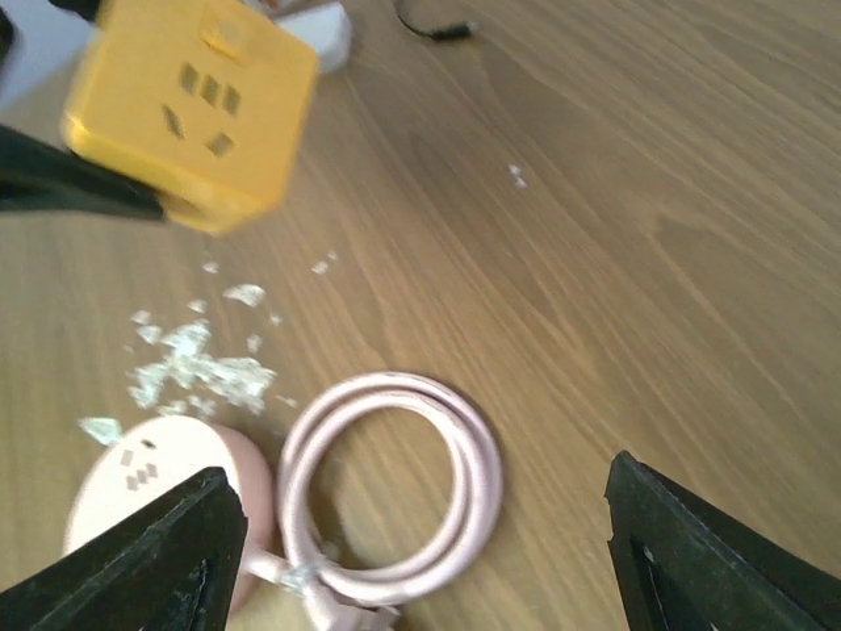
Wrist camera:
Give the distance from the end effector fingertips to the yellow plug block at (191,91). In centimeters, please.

13.0 cm.

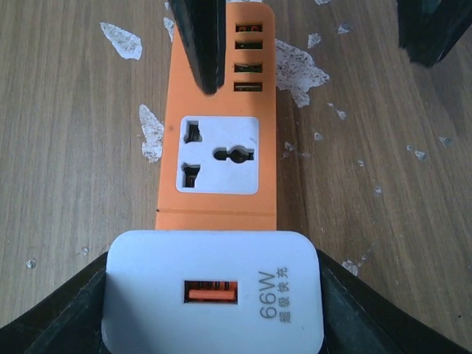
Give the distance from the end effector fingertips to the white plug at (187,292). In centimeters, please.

2.1 cm.

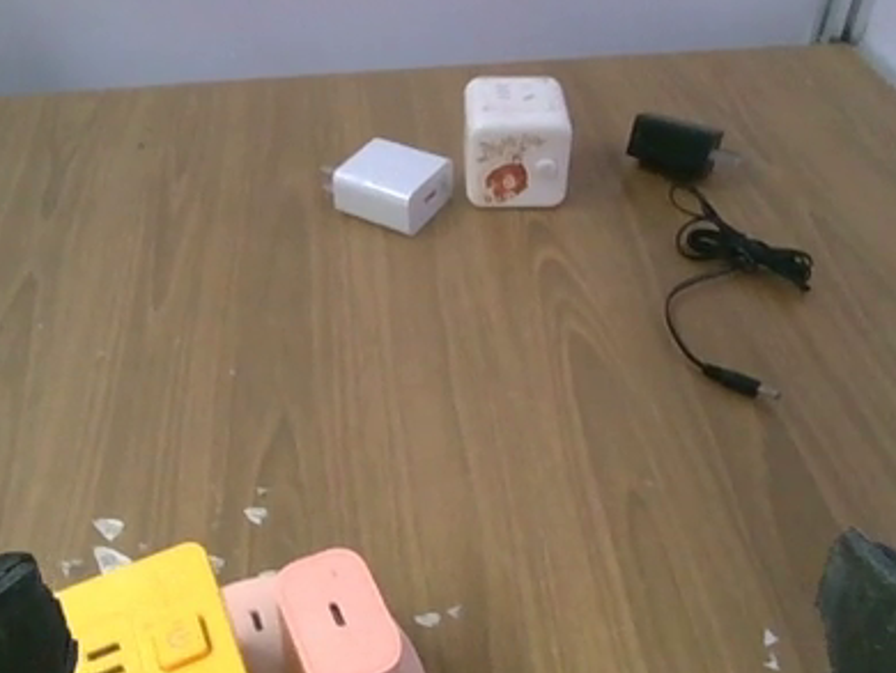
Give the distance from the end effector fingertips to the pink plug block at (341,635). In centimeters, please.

16.8 cm.

